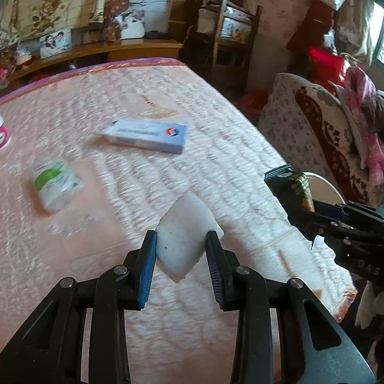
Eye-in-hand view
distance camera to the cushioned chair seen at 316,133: 605 mm.
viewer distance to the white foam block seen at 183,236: 112 mm.
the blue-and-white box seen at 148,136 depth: 234 mm.
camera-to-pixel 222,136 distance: 294 mm.
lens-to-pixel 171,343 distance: 119 mm.
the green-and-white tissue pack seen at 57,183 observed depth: 162 mm.
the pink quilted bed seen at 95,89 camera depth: 338 mm.
